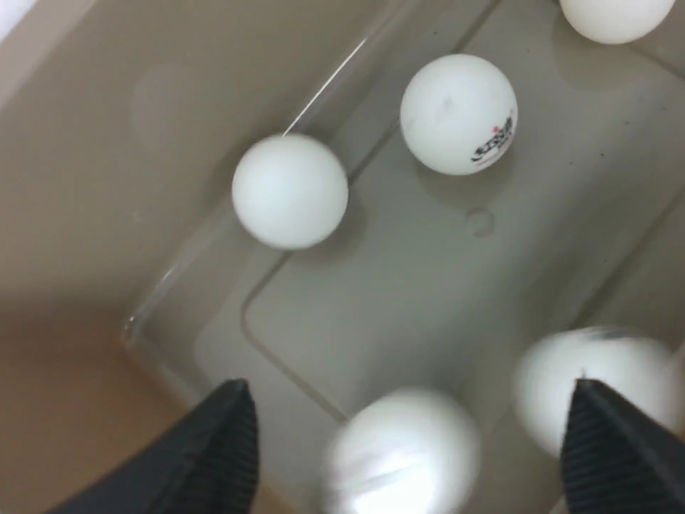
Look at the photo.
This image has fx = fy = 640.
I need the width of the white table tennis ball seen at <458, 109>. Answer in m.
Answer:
0.039 m
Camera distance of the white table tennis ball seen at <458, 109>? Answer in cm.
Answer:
20.9 cm
